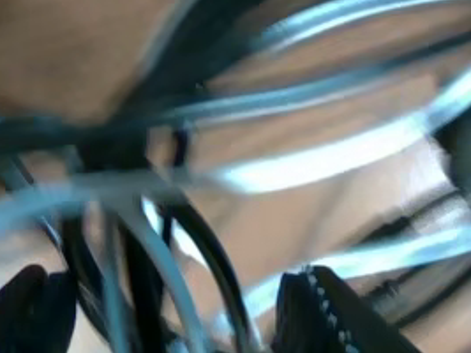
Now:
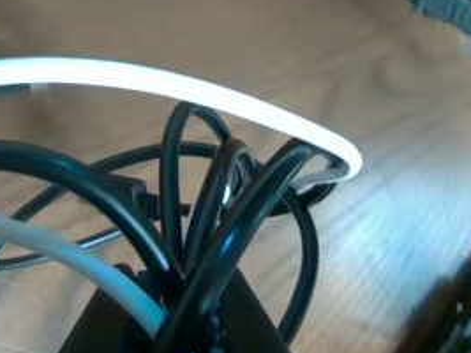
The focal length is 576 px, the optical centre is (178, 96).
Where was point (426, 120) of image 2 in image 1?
out of view
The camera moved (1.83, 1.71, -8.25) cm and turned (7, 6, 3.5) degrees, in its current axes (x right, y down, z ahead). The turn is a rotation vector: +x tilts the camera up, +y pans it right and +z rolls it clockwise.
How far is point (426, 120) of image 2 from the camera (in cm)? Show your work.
Match in image 1: out of view, so can't triangulate
Depth by eye ≈ 51.1 cm
